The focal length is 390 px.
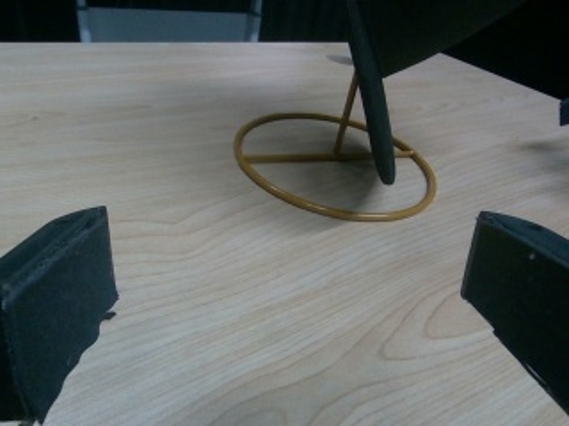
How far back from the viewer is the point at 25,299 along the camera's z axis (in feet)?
0.190

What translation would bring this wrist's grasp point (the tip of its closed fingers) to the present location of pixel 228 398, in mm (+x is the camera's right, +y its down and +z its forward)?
(-21, 63, 31)

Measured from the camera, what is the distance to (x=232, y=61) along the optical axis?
18.80 inches

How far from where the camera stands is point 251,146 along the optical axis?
308 millimetres

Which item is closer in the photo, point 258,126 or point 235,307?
point 235,307

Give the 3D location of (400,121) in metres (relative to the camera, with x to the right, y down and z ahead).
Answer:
(0.119, -0.094, 0.408)

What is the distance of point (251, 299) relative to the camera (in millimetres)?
185

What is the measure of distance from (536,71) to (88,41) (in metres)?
1.574

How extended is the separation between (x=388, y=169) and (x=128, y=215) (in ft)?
0.486

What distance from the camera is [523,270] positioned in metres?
0.077

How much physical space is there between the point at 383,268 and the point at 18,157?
242mm

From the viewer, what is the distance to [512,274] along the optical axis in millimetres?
80

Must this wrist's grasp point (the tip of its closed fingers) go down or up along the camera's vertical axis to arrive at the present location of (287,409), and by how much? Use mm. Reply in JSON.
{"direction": "down", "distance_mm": 67}

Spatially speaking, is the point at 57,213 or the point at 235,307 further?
the point at 57,213

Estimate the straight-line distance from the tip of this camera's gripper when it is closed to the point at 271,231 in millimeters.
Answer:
115

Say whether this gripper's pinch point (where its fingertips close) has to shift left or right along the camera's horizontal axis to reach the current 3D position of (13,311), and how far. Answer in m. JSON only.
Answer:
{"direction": "left", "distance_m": 0.041}

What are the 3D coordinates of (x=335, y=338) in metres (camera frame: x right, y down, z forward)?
(0.022, 0.057, 0.177)

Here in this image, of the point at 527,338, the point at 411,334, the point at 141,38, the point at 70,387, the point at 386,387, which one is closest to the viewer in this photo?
the point at 527,338

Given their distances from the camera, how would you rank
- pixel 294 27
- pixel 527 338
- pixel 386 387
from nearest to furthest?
pixel 527 338 → pixel 386 387 → pixel 294 27

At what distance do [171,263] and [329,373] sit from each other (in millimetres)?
92

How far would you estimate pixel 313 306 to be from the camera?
189 millimetres

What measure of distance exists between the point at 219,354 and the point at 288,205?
0.118 meters

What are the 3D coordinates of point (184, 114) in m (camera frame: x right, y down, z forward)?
(-0.089, -0.087, 0.335)

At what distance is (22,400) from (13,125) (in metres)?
0.283

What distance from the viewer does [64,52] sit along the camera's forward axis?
412 millimetres

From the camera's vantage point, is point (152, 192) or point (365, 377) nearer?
point (365, 377)

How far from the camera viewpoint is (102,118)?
0.303 meters
